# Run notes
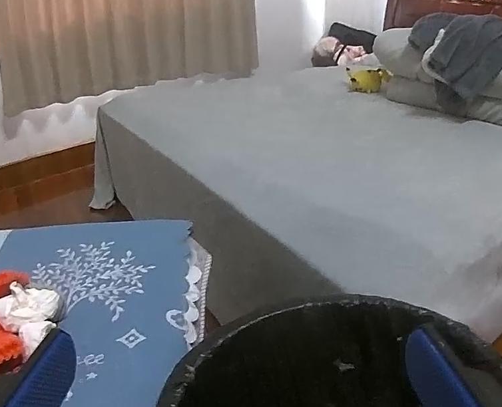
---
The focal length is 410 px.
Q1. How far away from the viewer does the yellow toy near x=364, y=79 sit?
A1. The yellow toy near x=364, y=79 is at a depth of 1.82 meters.

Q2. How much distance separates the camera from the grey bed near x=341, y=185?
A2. In camera coordinates, the grey bed near x=341, y=185 has a depth of 0.87 meters.

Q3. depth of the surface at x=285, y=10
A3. Looking through the camera, the surface at x=285, y=10 is about 2.77 meters away.

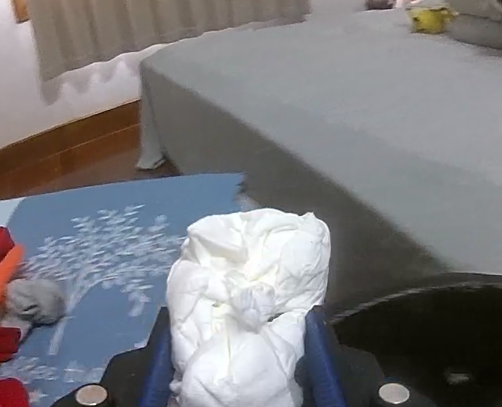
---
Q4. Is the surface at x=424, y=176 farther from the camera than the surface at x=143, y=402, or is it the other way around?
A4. Of the two, the surface at x=424, y=176 and the surface at x=143, y=402, the farther is the surface at x=424, y=176.

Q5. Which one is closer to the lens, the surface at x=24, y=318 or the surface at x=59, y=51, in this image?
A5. Between the surface at x=24, y=318 and the surface at x=59, y=51, the one that comes first in depth is the surface at x=24, y=318.

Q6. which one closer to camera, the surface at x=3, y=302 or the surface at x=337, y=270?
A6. Between the surface at x=3, y=302 and the surface at x=337, y=270, the one closer to the camera is the surface at x=3, y=302.

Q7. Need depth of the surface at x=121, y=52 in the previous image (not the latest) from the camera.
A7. The surface at x=121, y=52 in the previous image (not the latest) appears at a camera distance of 2.18 meters.

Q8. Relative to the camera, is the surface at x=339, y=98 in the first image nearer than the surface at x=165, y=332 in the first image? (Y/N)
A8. N

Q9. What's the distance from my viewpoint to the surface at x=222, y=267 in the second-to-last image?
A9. The distance between the lens and the surface at x=222, y=267 in the second-to-last image is 0.98 meters.

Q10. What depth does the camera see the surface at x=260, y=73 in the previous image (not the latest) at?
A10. The surface at x=260, y=73 in the previous image (not the latest) appears at a camera distance of 2.85 meters.

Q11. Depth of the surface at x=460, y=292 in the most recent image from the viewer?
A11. The image puts the surface at x=460, y=292 in the most recent image at a depth of 0.28 meters.

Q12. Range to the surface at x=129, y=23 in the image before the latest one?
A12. The depth of the surface at x=129, y=23 in the image before the latest one is 2.14 meters.

